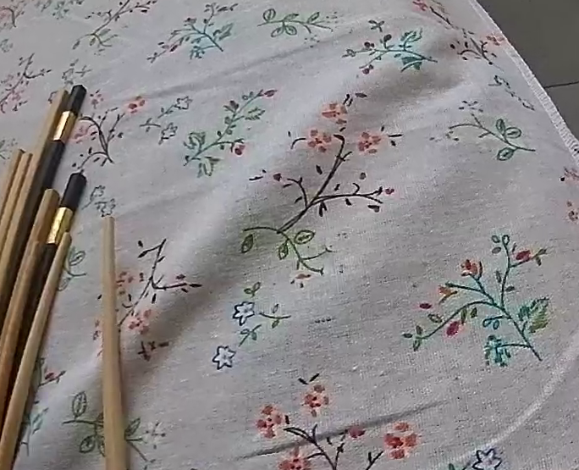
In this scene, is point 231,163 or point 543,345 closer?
point 543,345

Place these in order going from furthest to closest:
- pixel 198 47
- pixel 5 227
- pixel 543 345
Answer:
pixel 198 47 → pixel 5 227 → pixel 543 345

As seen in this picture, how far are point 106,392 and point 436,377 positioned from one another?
4.78 inches

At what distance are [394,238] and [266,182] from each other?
5.6cm

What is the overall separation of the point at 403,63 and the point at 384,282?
0.342ft

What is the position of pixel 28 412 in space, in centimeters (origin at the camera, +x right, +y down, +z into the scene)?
(-11.7, 7.6, 20.3)

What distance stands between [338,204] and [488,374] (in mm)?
86

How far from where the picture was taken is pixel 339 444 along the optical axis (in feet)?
0.526

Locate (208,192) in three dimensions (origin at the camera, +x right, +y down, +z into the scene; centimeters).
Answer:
(-3.4, -1.9, 22.4)

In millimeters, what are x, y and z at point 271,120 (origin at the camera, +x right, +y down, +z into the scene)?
(-7, -52, 233)

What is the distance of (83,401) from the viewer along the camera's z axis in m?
0.188

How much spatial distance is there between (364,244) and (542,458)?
9.7cm

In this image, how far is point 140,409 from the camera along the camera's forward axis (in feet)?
0.612

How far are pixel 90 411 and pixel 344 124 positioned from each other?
6.17 inches

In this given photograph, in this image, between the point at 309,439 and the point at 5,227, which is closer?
the point at 309,439

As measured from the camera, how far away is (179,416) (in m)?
0.180

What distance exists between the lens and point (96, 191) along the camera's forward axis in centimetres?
24.8

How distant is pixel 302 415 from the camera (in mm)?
167

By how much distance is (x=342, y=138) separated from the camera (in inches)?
8.42

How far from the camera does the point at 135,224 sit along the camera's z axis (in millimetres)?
229

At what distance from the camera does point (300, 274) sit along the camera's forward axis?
7.61 inches

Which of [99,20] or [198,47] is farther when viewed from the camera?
[99,20]

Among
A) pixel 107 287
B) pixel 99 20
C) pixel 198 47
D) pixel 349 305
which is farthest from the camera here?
pixel 99 20
